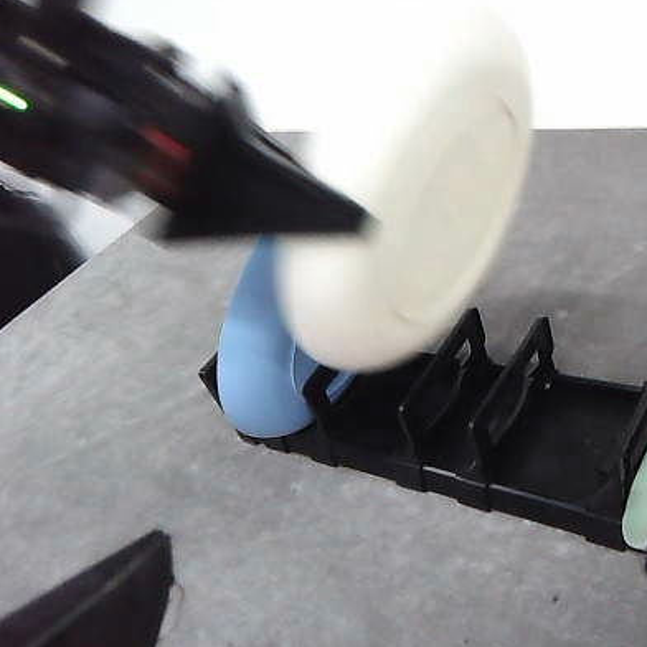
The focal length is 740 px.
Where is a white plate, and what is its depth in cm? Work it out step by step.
Pixel: (426, 144)
Edges: (333, 367), (478, 11)
Size in pixels = sqrt((478 - 333)^2 + (367 - 11)^2) = 384 px
Physical size: about 17.4 cm
Depth = focal length * physical size / size in pixels = 740 * 17.4 / 384 = 33.5 cm
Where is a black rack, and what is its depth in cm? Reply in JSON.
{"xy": [530, 441], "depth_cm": 50.6}
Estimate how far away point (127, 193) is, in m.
0.258
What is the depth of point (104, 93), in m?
0.240
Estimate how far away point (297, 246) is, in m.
0.310
